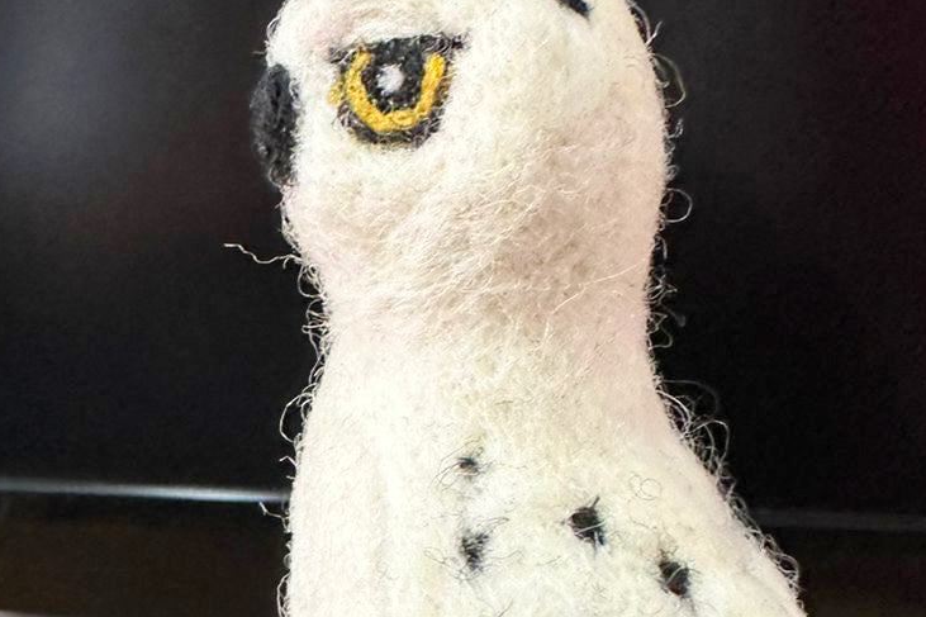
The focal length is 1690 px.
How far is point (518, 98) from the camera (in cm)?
17.6
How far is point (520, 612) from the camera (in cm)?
17.5
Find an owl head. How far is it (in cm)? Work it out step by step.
Position in the image: (463, 117)
Edges: (272, 43), (661, 189)
Size in pixels = √((661 - 272)² + (189 - 43)²) = 415 px
Real size ≈ 4.5 cm
Depth = focal length × real size / size in pixels = 1690 × 4.5 / 415 = 18.3 cm
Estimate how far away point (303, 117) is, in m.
0.19
